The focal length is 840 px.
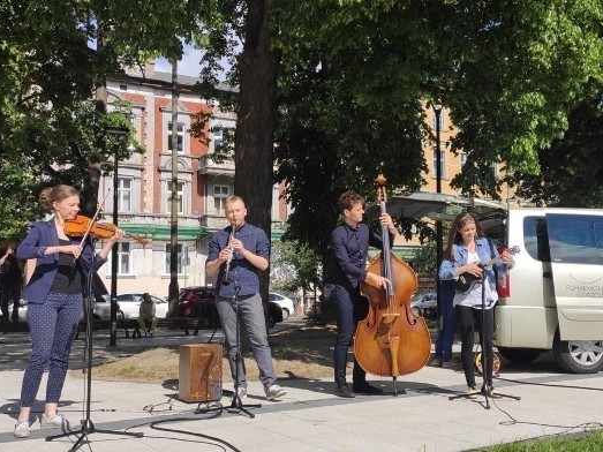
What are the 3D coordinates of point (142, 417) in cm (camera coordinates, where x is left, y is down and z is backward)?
(136, 165, -734)

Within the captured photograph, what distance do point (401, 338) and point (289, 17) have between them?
4648mm

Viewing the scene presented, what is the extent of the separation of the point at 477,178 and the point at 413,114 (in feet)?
24.1

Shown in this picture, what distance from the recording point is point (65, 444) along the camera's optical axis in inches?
244

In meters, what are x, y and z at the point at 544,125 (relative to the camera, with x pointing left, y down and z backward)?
(-4.25, -1.77, -14.38)

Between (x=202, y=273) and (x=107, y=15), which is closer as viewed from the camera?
(x=107, y=15)

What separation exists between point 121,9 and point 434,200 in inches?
185

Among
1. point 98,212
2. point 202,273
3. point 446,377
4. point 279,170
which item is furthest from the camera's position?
point 202,273

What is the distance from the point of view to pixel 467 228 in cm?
828

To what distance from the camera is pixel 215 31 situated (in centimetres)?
1654

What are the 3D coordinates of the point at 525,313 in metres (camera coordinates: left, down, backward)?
(-2.76, 1.08, -10.16)

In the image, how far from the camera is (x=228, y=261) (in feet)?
25.6

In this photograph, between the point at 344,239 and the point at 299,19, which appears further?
the point at 299,19

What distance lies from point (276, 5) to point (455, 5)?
235 cm

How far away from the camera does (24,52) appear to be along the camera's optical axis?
1252cm

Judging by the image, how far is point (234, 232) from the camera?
8151mm

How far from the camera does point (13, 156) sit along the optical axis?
46.6 ft

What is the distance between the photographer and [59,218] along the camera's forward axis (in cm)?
700

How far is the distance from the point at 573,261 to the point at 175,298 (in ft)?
90.1

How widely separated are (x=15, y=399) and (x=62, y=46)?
266 inches

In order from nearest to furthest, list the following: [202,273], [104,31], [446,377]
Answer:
1. [446,377]
2. [104,31]
3. [202,273]

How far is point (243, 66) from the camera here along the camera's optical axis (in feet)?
38.9

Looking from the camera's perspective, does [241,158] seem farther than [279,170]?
No
